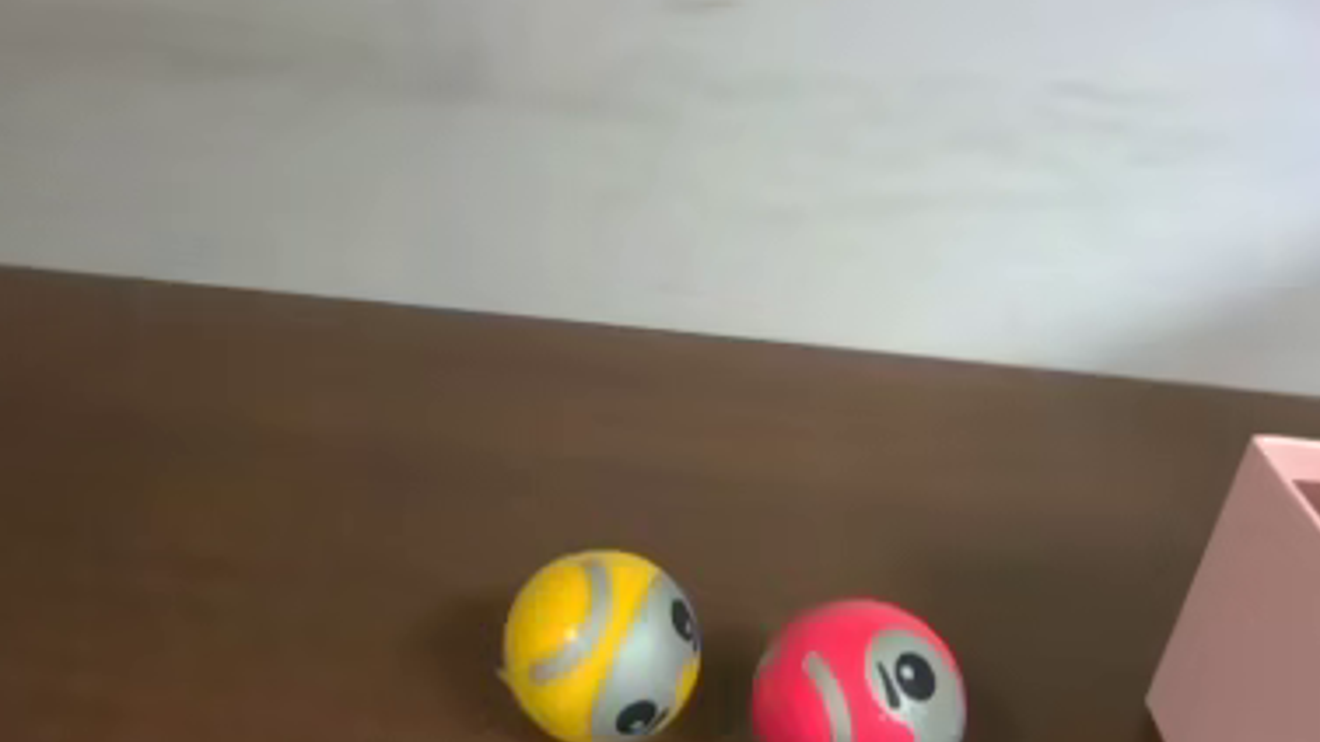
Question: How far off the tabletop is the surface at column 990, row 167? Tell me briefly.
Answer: Its height is 10.4cm.

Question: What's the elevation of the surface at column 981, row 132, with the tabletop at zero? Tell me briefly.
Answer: It's 12.1cm up.

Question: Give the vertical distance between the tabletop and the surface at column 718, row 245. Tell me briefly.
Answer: Its height is 5.0cm.

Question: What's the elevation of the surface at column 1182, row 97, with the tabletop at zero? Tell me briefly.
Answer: Its height is 14.6cm.

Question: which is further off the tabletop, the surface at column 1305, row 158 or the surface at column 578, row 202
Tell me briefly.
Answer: The surface at column 1305, row 158 is higher.

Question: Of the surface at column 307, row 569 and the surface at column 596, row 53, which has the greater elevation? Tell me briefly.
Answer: It's the surface at column 596, row 53.

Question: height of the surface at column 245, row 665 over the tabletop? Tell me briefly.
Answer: Its height is 0.0cm.

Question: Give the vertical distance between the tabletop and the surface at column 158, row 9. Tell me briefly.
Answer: Its height is 15.2cm.

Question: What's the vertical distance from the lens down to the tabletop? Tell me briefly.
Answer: It's 24.9cm up.

